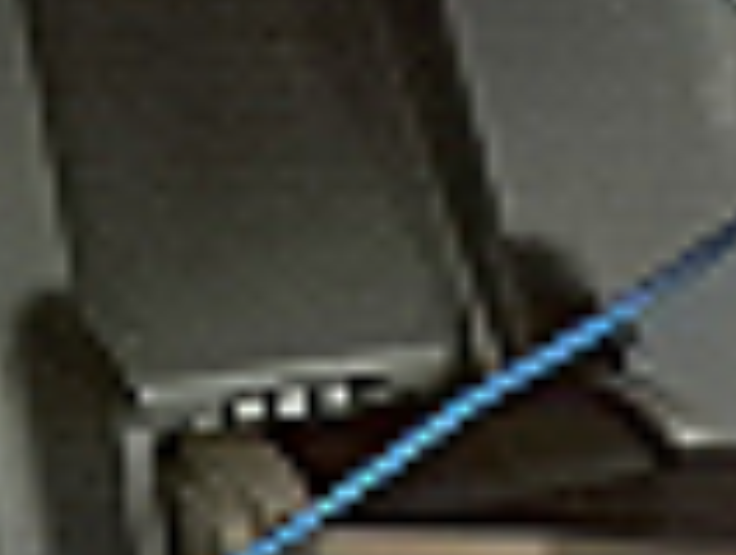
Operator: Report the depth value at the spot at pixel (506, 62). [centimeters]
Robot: 57
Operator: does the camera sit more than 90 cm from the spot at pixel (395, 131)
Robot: nope
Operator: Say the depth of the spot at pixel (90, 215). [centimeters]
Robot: 48
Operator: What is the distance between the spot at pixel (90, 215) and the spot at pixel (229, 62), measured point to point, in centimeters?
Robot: 10
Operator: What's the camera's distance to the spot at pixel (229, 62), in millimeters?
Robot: 537
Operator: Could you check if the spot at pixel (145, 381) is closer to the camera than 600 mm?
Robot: yep
